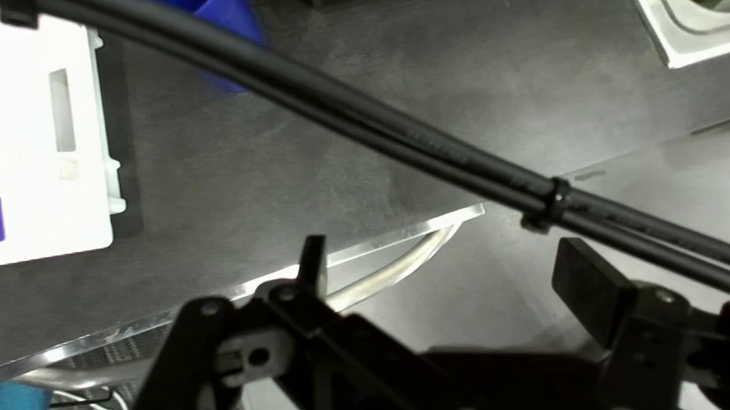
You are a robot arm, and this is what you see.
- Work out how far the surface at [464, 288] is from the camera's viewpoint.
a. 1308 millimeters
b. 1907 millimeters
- a
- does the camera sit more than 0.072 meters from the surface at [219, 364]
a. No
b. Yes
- b
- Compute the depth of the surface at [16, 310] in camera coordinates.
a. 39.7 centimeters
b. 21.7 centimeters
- a
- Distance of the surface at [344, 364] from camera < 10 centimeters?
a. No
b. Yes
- b
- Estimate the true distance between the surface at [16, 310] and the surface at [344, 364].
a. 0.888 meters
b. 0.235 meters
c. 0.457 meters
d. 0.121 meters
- c
